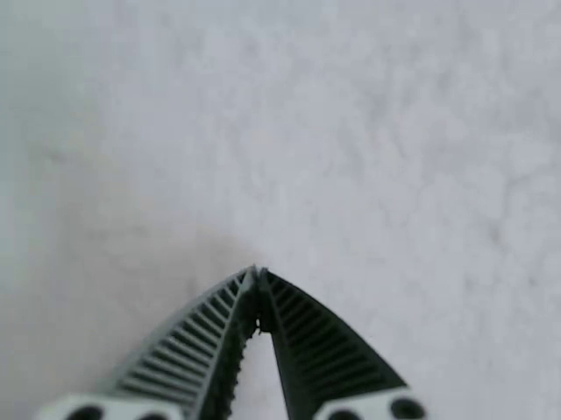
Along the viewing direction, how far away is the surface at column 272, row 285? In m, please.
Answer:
0.119
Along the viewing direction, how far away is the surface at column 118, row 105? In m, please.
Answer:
0.147
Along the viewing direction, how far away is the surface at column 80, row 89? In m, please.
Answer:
0.148
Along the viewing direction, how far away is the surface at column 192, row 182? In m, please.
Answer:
0.141
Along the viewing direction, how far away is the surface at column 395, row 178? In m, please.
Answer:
0.138
